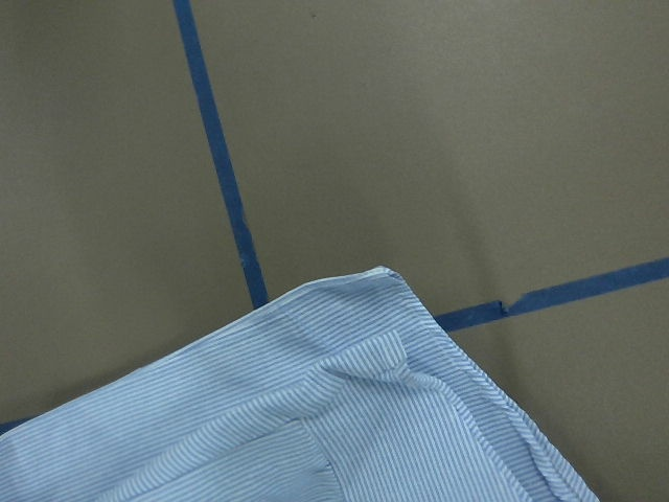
Query: Depth estimate for the shirt at pixel column 345, row 419, please. (in m) Format: JSON
Result: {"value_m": 0.242}
Query: From this vantage point, how far off is the surface at column 396, row 154? (in m) Format: JSON
Result: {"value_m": 0.262}
Query: What's the depth of the surface at column 36, row 273 in this frame? (in m) Format: JSON
Result: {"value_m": 0.292}
Query: Checking: how far is the surface at column 258, row 19 from my camera right now? (in m) Format: JSON
Result: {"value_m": 0.278}
Query: Say the depth of the surface at column 76, row 292. (in m) Format: JSON
Result: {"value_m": 0.287}
Query: What's the length of the vector from the surface at column 221, row 112 to the surface at column 36, row 273? (in m) Format: JSON
Result: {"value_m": 0.149}
Query: The surface at column 231, row 355 to the shirt at pixel column 345, row 419, how far? (in m) Format: JSON
Result: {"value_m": 0.067}
Query: I need to know if the surface at column 221, row 112 is closer than 0.67 metres to the camera. Format: JSON
Result: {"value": true}
